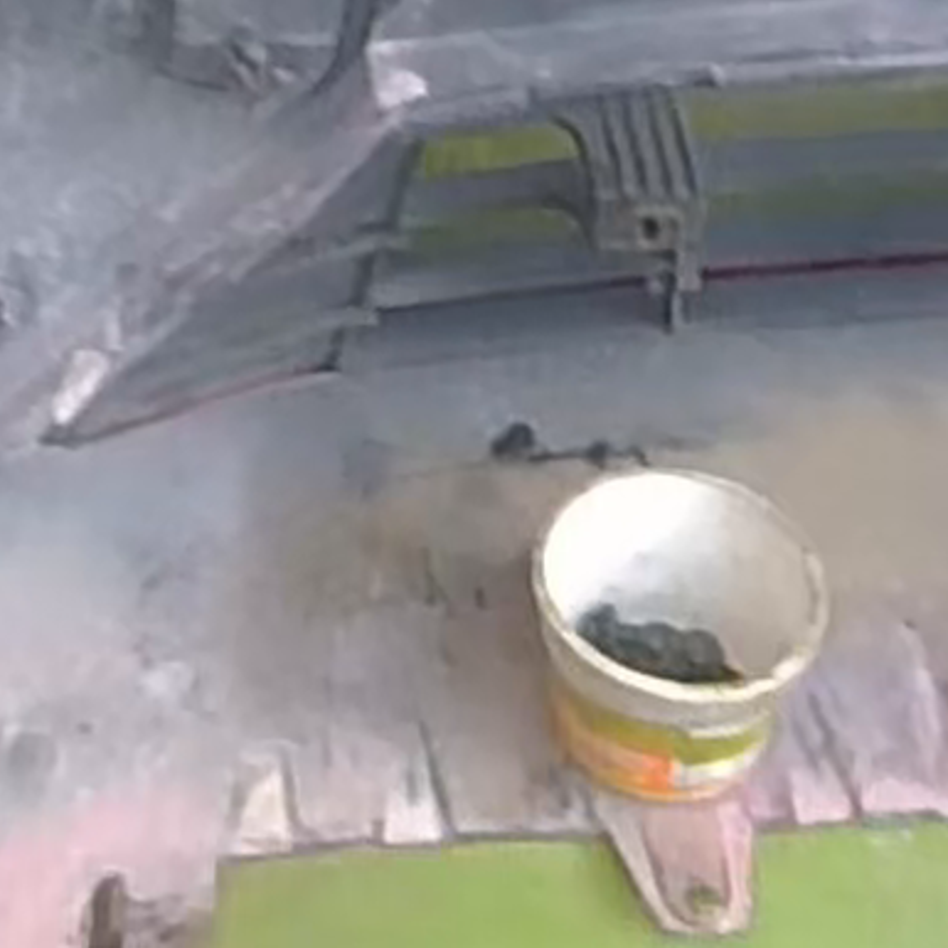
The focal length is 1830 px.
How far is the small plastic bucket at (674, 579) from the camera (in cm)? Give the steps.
Opposite edges: (679, 470), (679, 801)
Physical size ≈ 11.4 cm
Size in the image = 801 - 470 = 331 px
Distance = focal length × physical size / size in the image = 1830 × 11.4 / 331 = 63.0 cm
